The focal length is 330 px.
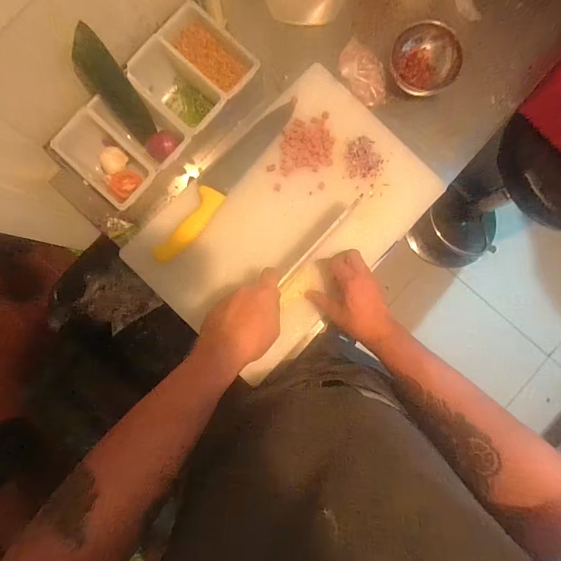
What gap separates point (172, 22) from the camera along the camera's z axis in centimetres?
46.6

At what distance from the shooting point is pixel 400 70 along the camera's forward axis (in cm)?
53.1

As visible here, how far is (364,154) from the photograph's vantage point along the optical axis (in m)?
0.526

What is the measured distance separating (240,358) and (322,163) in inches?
13.12

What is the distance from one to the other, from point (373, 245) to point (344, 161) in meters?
0.140

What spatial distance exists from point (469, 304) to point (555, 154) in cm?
69.6

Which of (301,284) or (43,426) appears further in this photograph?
(43,426)

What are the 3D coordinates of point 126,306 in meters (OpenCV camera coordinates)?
(-0.363, 0.062, 0.784)

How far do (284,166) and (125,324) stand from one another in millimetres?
540

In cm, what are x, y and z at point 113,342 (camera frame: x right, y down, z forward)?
(-40.9, 15.2, 81.5)

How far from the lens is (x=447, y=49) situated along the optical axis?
50.8cm

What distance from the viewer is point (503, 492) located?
282mm

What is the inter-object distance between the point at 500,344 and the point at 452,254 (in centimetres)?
37.5

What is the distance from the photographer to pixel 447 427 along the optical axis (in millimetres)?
332

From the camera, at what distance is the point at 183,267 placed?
509 mm

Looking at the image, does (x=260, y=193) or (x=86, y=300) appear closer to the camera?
(x=260, y=193)

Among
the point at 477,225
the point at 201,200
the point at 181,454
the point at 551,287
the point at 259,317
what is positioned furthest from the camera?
the point at 551,287

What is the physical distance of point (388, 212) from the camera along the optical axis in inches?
20.97

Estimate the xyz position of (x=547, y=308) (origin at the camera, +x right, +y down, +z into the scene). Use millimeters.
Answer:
(990, 102, 1232)

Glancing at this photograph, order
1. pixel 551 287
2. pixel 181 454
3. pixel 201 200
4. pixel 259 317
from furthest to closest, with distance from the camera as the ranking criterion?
pixel 551 287
pixel 201 200
pixel 259 317
pixel 181 454

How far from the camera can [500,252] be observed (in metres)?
1.291

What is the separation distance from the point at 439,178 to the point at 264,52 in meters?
0.356

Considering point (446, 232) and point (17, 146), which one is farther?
point (446, 232)
